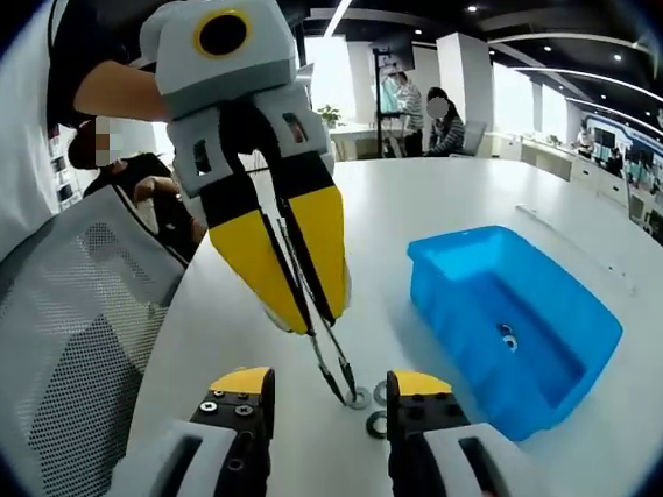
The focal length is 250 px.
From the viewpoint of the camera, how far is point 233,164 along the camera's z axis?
0.098 m

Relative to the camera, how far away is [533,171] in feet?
2.189

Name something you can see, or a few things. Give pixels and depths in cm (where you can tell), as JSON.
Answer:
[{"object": "loose washers", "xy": [360, 398], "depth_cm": 13.3}, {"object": "tweezers", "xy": [344, 373]}]

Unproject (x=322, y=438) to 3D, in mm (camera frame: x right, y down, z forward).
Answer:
(-6, 109, 111)

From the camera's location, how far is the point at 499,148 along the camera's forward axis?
265.3cm

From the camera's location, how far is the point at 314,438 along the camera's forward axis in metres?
0.111

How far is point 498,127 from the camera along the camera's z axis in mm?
3300

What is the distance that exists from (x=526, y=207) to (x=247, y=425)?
1.740 ft

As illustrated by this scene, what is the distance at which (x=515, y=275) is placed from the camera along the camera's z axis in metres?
0.190

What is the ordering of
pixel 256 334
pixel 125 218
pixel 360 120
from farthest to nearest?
pixel 360 120 → pixel 125 218 → pixel 256 334

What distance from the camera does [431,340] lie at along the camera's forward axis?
16.6 cm

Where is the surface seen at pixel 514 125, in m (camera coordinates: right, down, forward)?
(3.469, -2.421, 3.293)

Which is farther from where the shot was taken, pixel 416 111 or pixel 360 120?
pixel 360 120

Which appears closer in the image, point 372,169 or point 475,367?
point 475,367

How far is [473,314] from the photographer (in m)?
0.120

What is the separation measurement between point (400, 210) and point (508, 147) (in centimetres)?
299.6

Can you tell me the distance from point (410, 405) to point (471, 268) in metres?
0.183

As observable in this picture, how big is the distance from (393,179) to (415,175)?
0.076 meters
